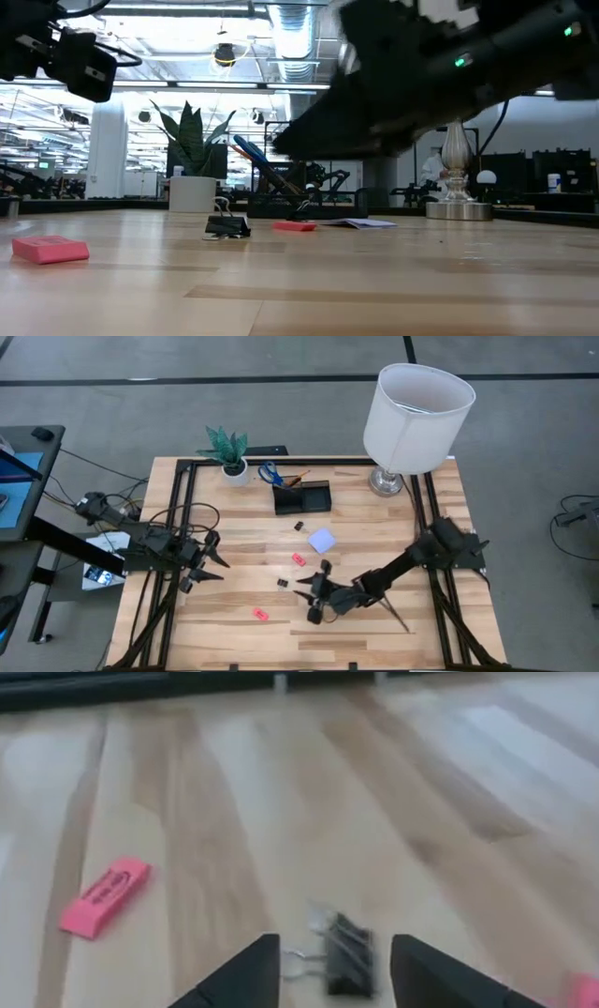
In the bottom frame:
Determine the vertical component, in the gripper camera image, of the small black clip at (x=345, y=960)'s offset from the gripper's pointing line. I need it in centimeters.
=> Target offset 3.8 centimetres down.
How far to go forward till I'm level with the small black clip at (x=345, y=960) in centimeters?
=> I'd say 5.6 centimetres.
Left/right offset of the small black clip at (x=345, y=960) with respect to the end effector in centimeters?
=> It comes to 0.9 centimetres to the right.
